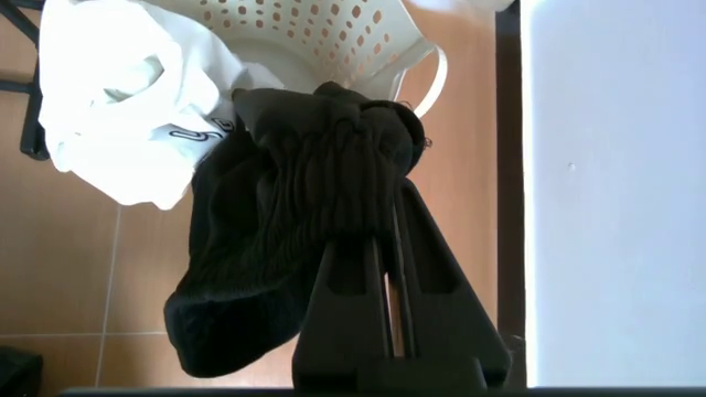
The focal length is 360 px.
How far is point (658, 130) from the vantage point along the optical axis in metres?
0.546

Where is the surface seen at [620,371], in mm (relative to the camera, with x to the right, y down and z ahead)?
(433, 272, 572)

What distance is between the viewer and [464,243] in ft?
2.794

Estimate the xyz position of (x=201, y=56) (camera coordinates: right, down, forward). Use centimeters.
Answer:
(-17.8, -17.2, 41.8)

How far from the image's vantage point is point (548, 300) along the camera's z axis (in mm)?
723

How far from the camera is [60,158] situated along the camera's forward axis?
0.422 m

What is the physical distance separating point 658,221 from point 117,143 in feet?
2.416

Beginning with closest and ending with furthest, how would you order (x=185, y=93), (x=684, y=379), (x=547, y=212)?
(x=185, y=93)
(x=684, y=379)
(x=547, y=212)

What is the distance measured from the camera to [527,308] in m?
0.774

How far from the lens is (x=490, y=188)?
2.920 feet

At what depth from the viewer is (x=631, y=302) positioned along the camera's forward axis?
564mm

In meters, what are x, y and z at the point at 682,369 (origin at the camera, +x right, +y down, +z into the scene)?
(0.458, 0.232, 0.493)

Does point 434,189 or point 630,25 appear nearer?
point 630,25

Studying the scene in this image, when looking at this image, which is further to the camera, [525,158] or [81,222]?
[525,158]

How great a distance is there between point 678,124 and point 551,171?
239 mm

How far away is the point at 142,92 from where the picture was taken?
0.362 meters

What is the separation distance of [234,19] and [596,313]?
832 mm

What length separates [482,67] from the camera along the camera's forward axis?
0.923 meters

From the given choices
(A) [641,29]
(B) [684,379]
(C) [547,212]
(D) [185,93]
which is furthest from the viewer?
(C) [547,212]

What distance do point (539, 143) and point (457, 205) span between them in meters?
0.224

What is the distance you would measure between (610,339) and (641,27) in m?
0.522

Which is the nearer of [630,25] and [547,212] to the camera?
[630,25]

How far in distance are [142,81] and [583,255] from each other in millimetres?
747
